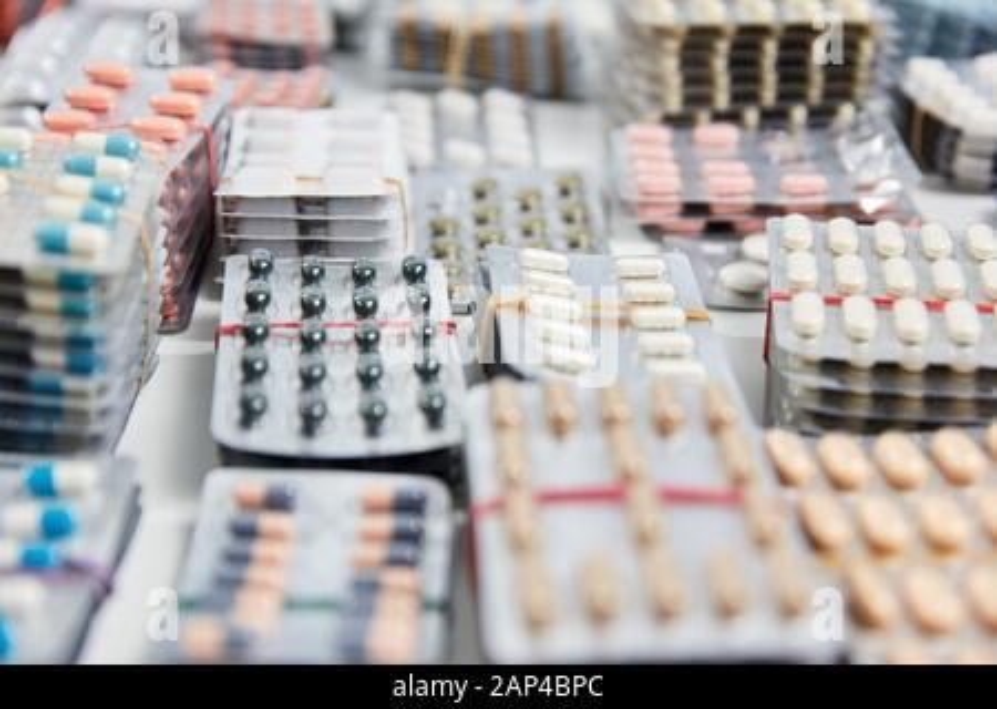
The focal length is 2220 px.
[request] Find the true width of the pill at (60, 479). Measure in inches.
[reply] Looks like 0.3 inches.
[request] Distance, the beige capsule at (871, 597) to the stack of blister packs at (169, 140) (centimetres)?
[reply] Roughly 23.4 centimetres in a straight line.
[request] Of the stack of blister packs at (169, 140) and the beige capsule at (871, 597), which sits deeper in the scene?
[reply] The stack of blister packs is farther.
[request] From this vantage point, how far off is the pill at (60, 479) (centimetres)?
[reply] That's 49.5 centimetres.
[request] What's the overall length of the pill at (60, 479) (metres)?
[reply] 0.017 metres end to end.
